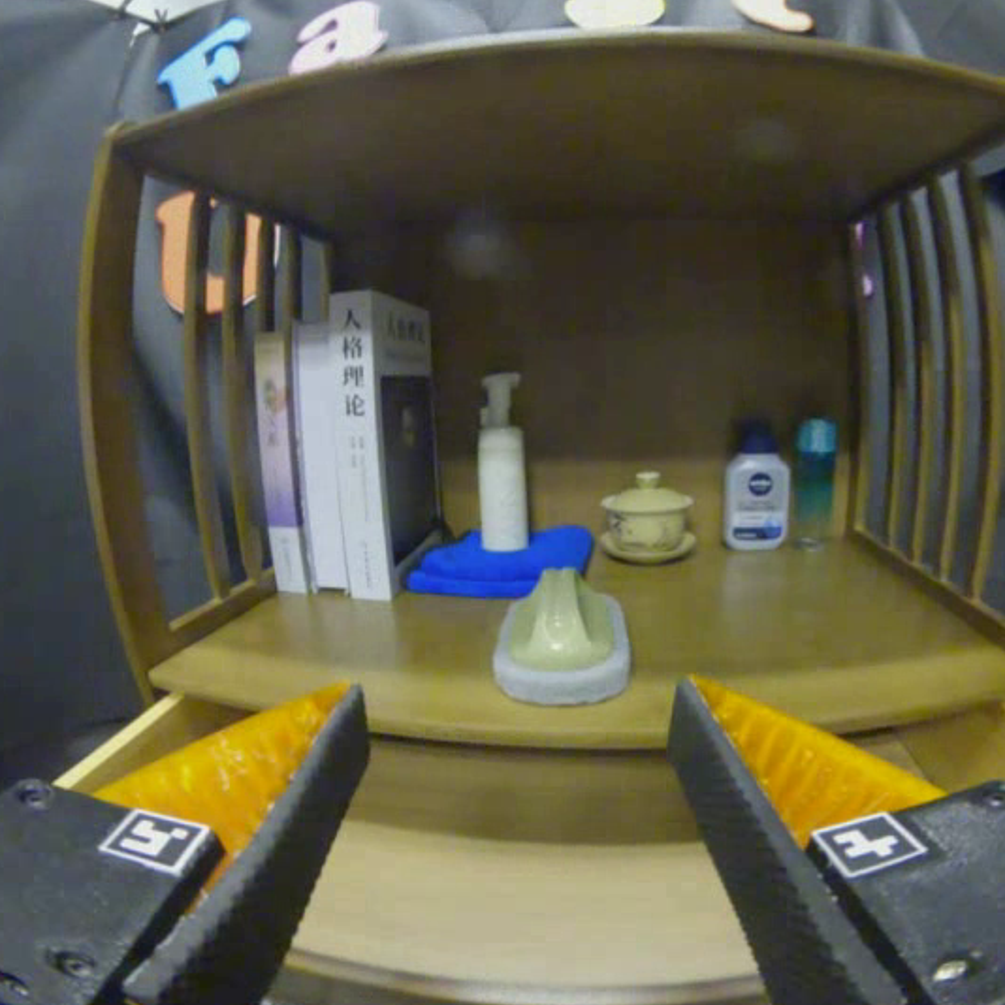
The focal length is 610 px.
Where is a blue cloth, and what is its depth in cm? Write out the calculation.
Pixel: (462, 571)
Edges: (413, 571), (588, 558)
Span in pixels = √((588 − 413)² + (571 − 558)²) = 175 px
Actual span ≈ 14.5 cm
Depth = focal length × actual span / span in pixels = 610 × 14.5 / 175 = 50.5 cm
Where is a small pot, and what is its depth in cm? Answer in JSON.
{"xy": [644, 509], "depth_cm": 51.5}
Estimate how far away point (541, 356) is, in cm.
59.1
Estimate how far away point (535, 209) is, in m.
0.526
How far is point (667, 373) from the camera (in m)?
0.576
